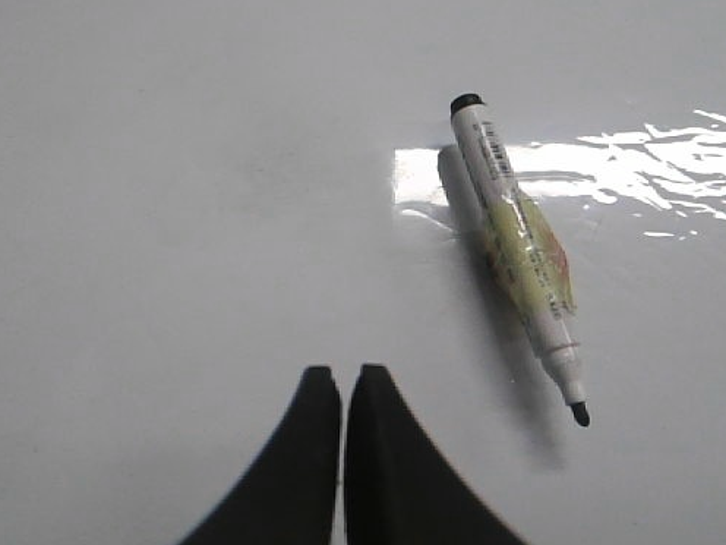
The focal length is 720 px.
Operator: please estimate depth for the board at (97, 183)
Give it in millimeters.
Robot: 296
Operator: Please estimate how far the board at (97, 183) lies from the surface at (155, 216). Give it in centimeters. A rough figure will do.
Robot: 3
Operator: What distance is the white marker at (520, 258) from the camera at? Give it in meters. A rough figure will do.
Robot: 0.26
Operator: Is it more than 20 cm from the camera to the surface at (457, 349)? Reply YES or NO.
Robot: YES
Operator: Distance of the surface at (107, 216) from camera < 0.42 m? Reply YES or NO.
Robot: YES
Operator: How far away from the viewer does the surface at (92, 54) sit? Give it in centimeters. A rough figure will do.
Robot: 32
